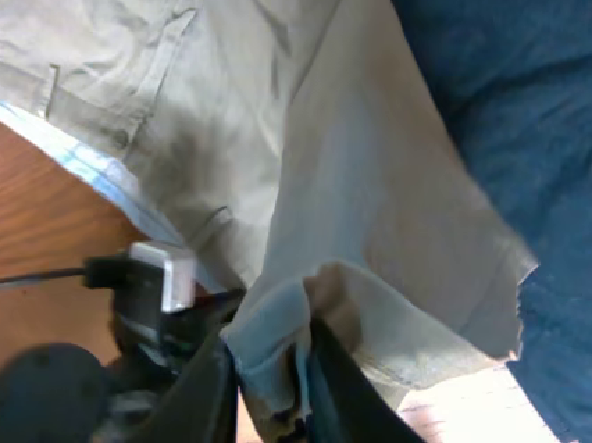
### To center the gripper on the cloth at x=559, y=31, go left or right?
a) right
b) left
a

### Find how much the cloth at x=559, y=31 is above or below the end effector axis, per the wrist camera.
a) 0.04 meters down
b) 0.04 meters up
b

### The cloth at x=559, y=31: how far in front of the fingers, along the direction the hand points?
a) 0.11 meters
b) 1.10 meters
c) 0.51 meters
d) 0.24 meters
d

